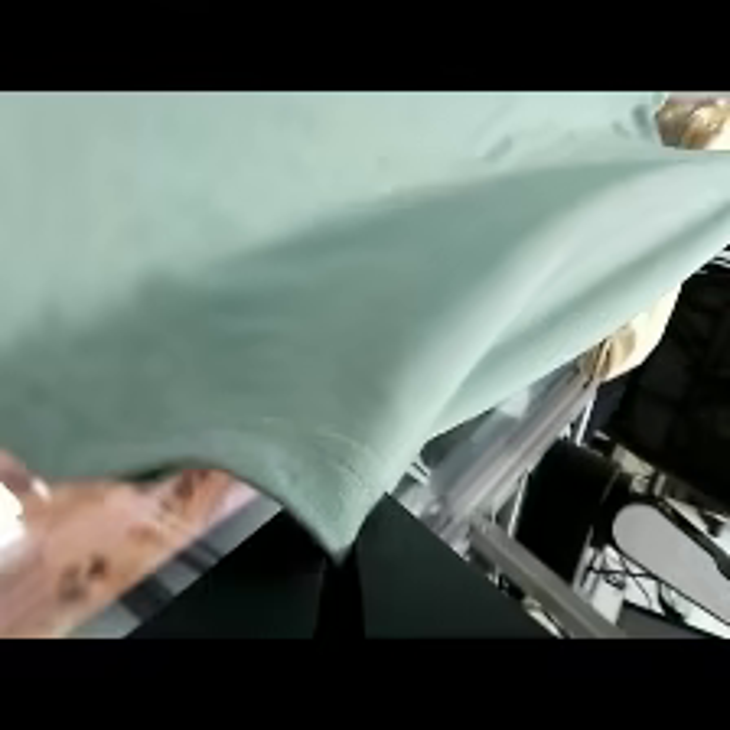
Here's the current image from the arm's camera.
What's the straight distance from pixel column 252, row 193 over to pixel column 565, row 389?
A. 1.336 m
B. 0.647 m
C. 0.314 m
D. 0.152 m
Answer: B
What's the straight distance from pixel column 555, row 435 over to pixel column 584, row 405?
A. 0.047 m
B. 0.122 m
C. 0.076 m
D. 0.198 m
Answer: B
What's the straight distance from pixel column 37, row 584 over to pixel column 89, row 565?
A. 0.023 m
B. 0.050 m
C. 0.011 m
D. 0.005 m
Answer: A
Could you figure out which of pixel column 555, row 435 and pixel column 89, row 565 is farther away?
A. pixel column 555, row 435
B. pixel column 89, row 565
Answer: A
